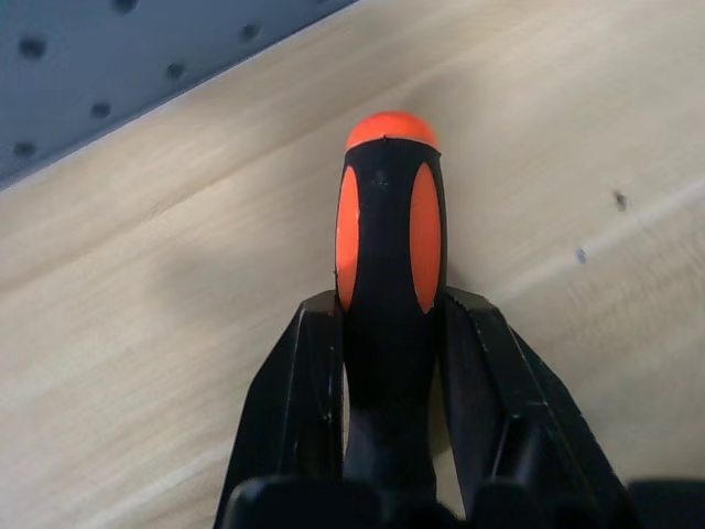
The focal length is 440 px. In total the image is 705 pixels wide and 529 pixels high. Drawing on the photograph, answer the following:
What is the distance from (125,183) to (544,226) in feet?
0.401

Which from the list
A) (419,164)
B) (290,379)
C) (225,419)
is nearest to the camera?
(290,379)

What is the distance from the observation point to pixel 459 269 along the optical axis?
11.4cm

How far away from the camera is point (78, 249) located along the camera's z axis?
0.129m

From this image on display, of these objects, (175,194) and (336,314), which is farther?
(175,194)

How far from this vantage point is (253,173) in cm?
12.7

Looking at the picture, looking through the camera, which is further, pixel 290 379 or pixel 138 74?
pixel 138 74

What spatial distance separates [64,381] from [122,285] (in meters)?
0.031

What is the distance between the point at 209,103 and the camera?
0.134m

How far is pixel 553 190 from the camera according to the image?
4.56 inches

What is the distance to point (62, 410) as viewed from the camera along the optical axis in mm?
118

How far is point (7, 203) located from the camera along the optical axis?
0.135 meters

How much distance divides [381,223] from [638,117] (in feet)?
0.276

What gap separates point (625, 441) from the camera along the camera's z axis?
0.100 meters

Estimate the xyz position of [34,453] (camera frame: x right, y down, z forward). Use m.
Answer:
(-0.086, 0.051, 0.116)

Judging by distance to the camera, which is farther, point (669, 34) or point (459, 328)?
point (669, 34)

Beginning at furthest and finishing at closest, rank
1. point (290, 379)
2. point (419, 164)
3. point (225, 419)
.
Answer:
point (225, 419) → point (419, 164) → point (290, 379)

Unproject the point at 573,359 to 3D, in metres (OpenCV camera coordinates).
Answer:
(0.054, 0.023, 0.105)

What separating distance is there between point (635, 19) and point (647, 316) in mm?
87

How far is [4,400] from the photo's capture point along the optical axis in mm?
121

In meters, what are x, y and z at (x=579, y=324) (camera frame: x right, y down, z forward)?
(0.058, 0.015, 0.109)

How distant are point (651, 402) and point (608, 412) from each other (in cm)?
1.2
